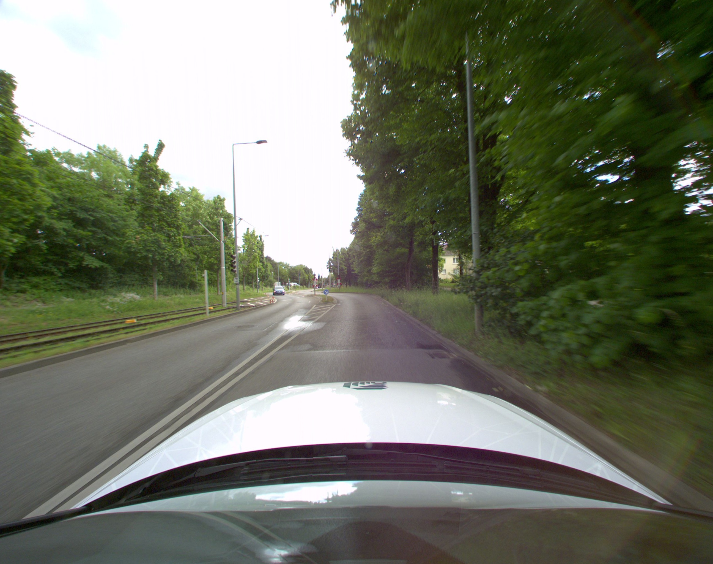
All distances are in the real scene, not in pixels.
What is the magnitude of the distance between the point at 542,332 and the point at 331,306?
13.4m

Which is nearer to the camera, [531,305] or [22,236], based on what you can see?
[531,305]

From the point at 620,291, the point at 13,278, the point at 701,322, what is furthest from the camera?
the point at 13,278

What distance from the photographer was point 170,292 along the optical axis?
95.8 ft

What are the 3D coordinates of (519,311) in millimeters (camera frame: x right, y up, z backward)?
(3261, -626, -5500)

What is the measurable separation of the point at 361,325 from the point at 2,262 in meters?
23.3

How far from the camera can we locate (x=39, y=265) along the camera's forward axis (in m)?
17.9

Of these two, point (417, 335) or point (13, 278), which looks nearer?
point (417, 335)

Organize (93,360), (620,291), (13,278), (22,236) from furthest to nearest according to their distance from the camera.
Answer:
1. (13,278)
2. (22,236)
3. (93,360)
4. (620,291)

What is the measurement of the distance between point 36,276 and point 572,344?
29.6 m

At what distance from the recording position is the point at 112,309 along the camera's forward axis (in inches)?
654

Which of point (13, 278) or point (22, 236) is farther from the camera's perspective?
point (13, 278)

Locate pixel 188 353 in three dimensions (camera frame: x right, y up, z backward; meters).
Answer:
(-3.86, -1.60, -5.93)

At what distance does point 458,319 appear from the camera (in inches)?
299

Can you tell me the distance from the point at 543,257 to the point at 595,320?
1779 mm

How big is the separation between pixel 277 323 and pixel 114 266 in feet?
72.7

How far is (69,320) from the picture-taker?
13.9m

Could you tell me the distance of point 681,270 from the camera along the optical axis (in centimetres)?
315

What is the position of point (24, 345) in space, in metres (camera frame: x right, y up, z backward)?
(-10.16, -1.94, -8.05)

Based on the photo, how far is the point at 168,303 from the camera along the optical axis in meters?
21.9

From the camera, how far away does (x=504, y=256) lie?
5420 millimetres

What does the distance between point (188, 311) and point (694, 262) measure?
22.7 metres

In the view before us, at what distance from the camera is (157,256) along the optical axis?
67.0 ft
